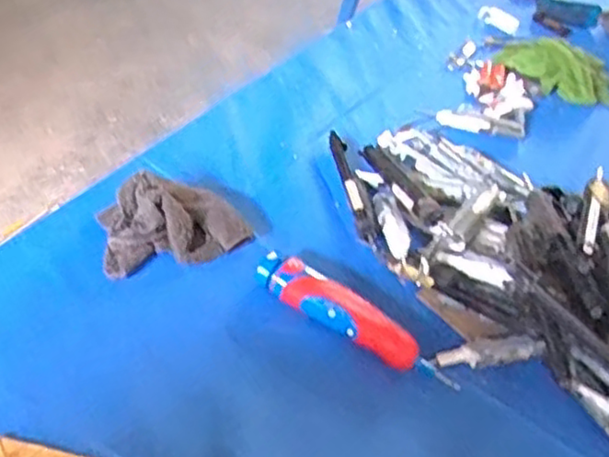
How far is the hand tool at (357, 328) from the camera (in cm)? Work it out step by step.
Opposite edges: (257, 266), (459, 387)
Actual span across the view ~ 17.2 cm
Apparent span = sqrt((459 - 257)**2 + (387 - 266)**2) = 235 px
Focal length ~ 690 px
Distance = focal length * actual span / apparent span = 690 * 17.2 / 235 = 50.5 cm
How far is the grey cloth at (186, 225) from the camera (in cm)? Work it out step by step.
Opposite edges: (103, 258), (253, 230)
Actual span across the view ~ 12.3 cm
Apparent span = sqrt((253 - 103)**2 + (258 - 230)**2) = 153 px
Distance = focal length * actual span / apparent span = 690 * 12.3 / 153 = 55.5 cm
